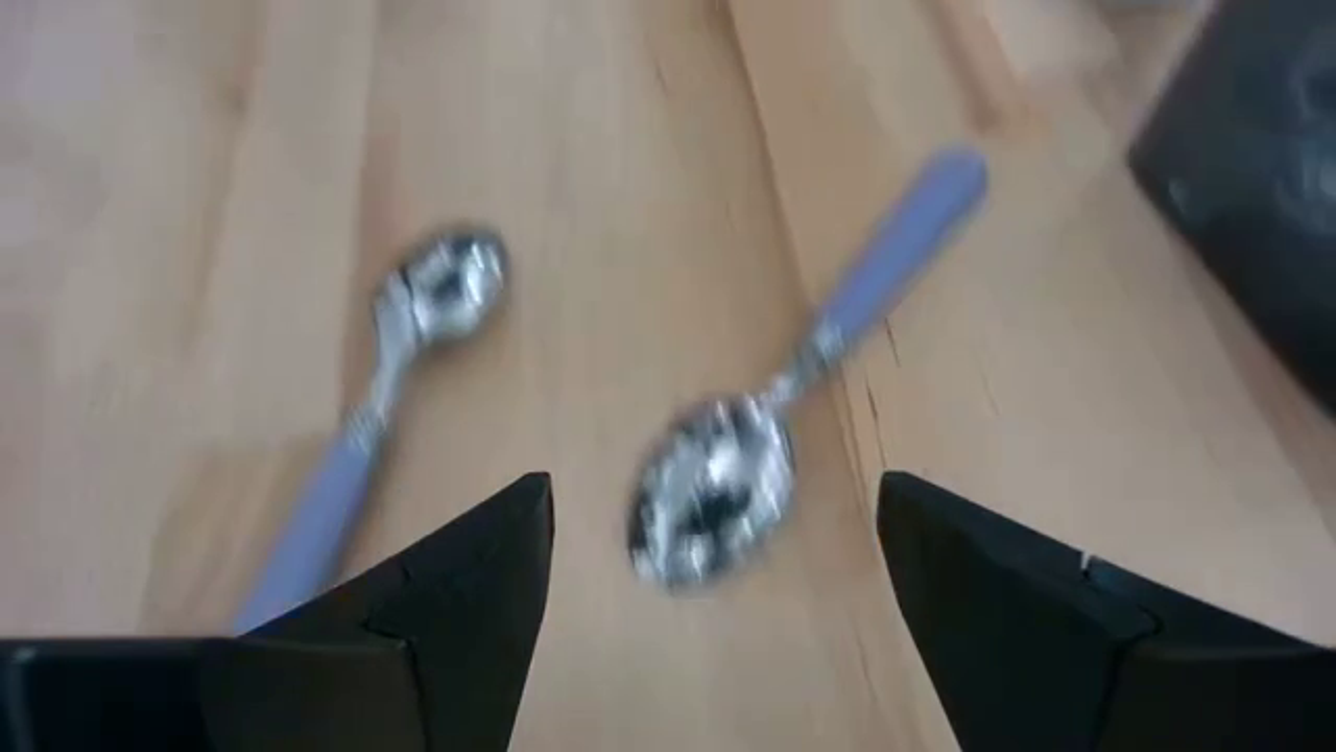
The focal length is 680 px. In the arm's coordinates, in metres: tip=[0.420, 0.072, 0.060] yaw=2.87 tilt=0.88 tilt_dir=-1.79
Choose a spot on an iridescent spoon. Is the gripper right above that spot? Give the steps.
Iridescent spoon: pixel (717, 479)
Spot straight below the gripper: (722, 586)
Error right in the image ≈ -0.001 m
Error up in the image ≈ 0.025 m
Image right, in the arm's axes = (cos(yaw), sin(yaw)) = (cos(2.87), sin(2.87)) = (-0.963, 0.268)
Image up, in the arm's axes = (-sin(yaw), cos(yaw)) = (-0.268, -0.963)
Move = error right × image right + error up × image up = -0.001 × (-0.963, 0.268) + 0.025 × (-0.268, -0.963) = (-0.006, -0.024) m
New position = tip + move = (0.420, 0.072) + (-0.006, -0.024) = (0.414, 0.048) m
Distance to move = √((-0.006)² + (-0.024)²) = 0.025 m
Lined up (within 0.02 m)? 0.025 ≥ 0.02, so no
